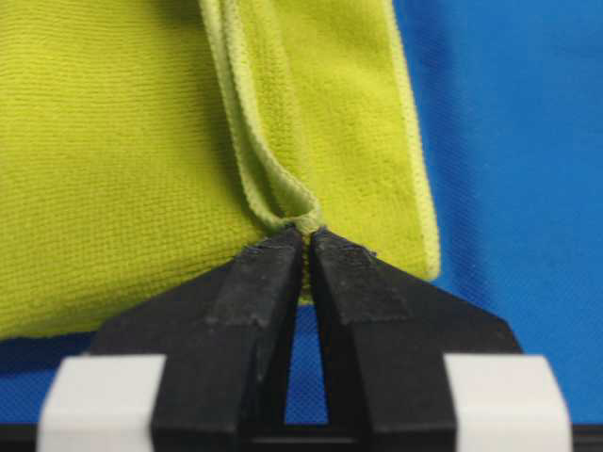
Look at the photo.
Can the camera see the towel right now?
Yes

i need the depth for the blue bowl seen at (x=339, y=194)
Not in frame

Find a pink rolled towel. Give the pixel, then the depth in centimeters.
Not found

